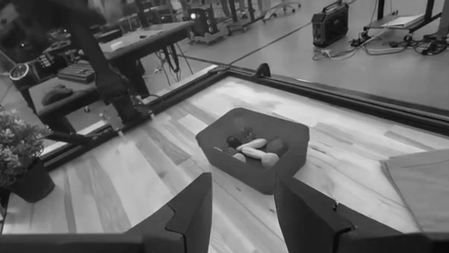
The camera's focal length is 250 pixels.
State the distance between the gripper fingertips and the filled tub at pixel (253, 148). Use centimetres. My estimate: 38.0 cm.
